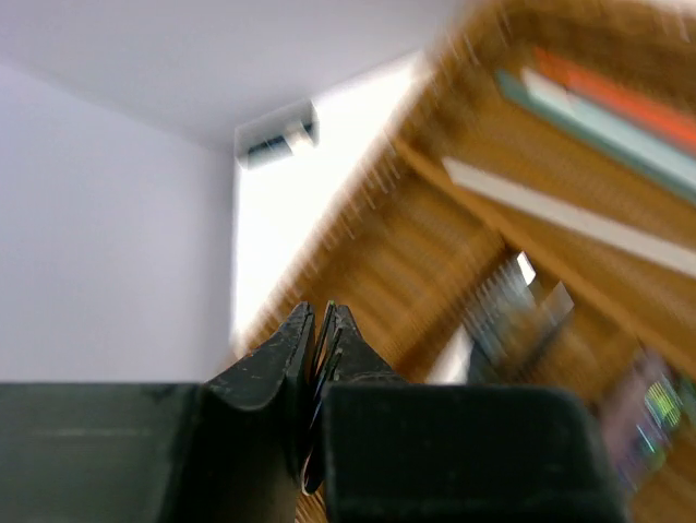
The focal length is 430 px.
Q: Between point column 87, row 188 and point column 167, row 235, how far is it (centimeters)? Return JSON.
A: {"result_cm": 8.6}
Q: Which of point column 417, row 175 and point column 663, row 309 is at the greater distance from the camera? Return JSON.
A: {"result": "point column 417, row 175"}
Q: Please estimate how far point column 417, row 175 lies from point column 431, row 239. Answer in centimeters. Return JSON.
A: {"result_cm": 5.0}
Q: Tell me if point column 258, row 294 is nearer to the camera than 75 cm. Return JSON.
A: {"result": true}
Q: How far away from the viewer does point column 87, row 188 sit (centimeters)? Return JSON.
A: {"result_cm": 38.3}
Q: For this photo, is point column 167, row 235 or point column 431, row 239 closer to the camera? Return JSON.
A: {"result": "point column 431, row 239"}
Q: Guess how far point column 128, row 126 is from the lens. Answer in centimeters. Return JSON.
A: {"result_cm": 42.1}
